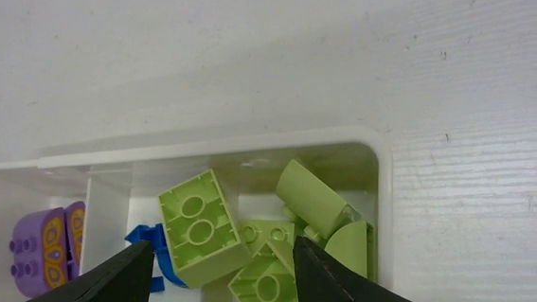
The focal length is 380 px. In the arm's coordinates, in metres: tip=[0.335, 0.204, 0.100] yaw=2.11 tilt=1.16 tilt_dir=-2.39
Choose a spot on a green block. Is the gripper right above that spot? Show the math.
Green block: at (207, 250)
Going straight down, the gripper lands at: (233, 249)
Error right in the picture ≈ -0.013 m
Error up in the picture ≈ 0.000 m
Picture right, in the arm's axes = (cos(yaw), sin(yaw)) = (cos(2.11), sin(2.11)) = (-0.513, 0.858)
Picture up, in the arm's axes = (-sin(yaw), cos(yaw)) = (-0.858, -0.513)
Move = error right × picture right + error up × picture up = -0.013 × (-0.513, 0.858) + 0.000 × (-0.858, -0.513) = (0.007, -0.011) m
New position = tip + move = (0.335, 0.204) + (0.007, -0.011) = (0.342, 0.193) m
Length of the move = √(0.007² + (-0.011)²) = 0.013 m
Lined up (within 0.02 m)? 0.013 < 0.02, so yes
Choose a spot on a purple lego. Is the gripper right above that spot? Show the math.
Purple lego: at (39, 269)
Going straight down, the gripper lands at: (233, 249)
Error right in the picture ≈ -0.148 m
Error up in the picture ≈ -0.002 m
Picture right, in the arm's axes = (cos(yaw), sin(yaw)) = (cos(2.11), sin(2.11)) = (-0.513, 0.858)
Picture up, in the arm's axes = (-sin(yaw), cos(yaw)) = (-0.858, -0.513)
Move = error right × picture right + error up × picture up = -0.148 × (-0.513, 0.858) + (-0.002) × (-0.858, -0.513) = (0.078, -0.126) m
New position = tip + move = (0.335, 0.204) + (0.078, -0.126) = (0.413, 0.078) m
Length of the move = √(0.078² + (-0.126)²) = 0.148 m
Lined up (within 0.02 m)? 0.148 ≥ 0.02, so no
